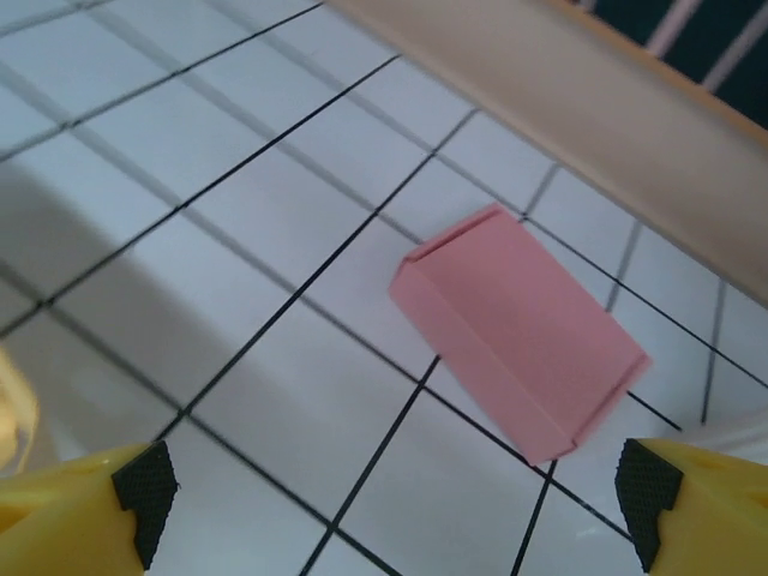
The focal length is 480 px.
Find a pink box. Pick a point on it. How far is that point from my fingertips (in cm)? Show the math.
Where the fingertips would meet: at (394, 467), depth: about 9.3 cm
Pink box: at (545, 360), depth: about 29.2 cm
Ahead = object depth - fingertip depth = 29.2 - 9.3 = 19.9 cm
Right of the fingertips: about 9.8 cm
Down from the fingertips: about 0.7 cm
Total distance = sqrt(ahead^2 + right^2 + down^2) = sqrt(19.9^2 + 9.8^2 + 0.7^2) = 22.2 cm
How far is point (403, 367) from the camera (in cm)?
30.8
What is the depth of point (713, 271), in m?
0.47
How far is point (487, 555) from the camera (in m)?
0.26
